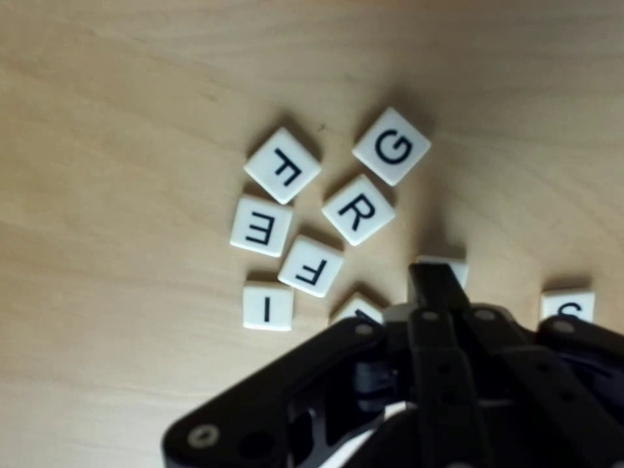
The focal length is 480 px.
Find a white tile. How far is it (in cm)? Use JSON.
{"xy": [391, 148], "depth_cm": 15.2}
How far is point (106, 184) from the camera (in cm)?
16.1
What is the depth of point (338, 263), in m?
0.170
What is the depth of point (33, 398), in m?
0.198
